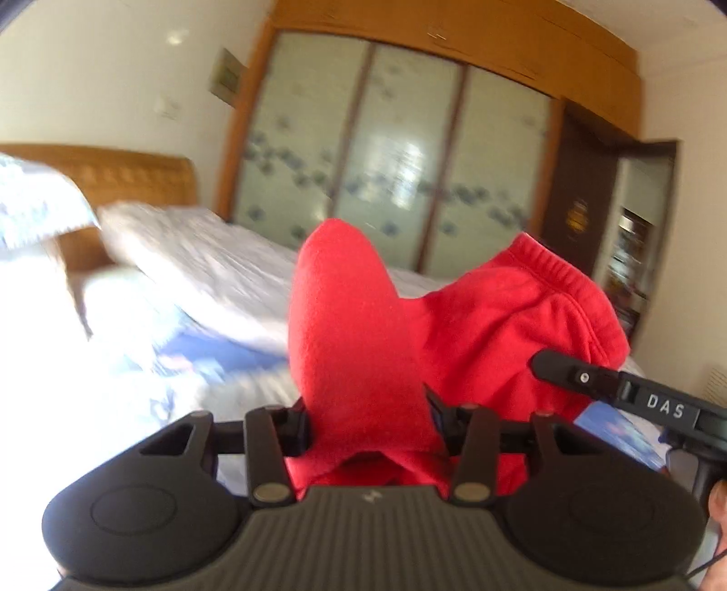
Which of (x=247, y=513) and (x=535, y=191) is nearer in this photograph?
(x=247, y=513)

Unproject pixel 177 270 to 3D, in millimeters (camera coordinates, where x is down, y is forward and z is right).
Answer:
(-119, 847, -551)

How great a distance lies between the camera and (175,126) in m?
1.172

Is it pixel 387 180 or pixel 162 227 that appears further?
pixel 387 180

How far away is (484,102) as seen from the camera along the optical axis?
1819 mm

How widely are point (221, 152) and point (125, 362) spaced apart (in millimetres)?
1574

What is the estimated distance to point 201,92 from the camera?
4.156ft

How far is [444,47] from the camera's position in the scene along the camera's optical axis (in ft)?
5.429

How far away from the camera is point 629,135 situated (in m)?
1.806

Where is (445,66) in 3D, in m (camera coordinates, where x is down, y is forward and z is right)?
(-1.601, 1.741, 0.476)

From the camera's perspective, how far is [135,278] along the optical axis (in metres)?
0.754

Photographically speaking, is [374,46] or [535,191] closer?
[374,46]

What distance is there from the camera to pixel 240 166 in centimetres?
185.5

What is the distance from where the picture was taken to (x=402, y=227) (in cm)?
207.3

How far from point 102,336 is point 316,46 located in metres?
2.029

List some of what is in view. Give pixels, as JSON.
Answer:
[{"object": "soft red fleece pants", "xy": [364, 346]}, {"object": "elastic band", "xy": [559, 268]}]

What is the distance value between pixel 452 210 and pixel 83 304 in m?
1.970

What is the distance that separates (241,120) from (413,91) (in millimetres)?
1078
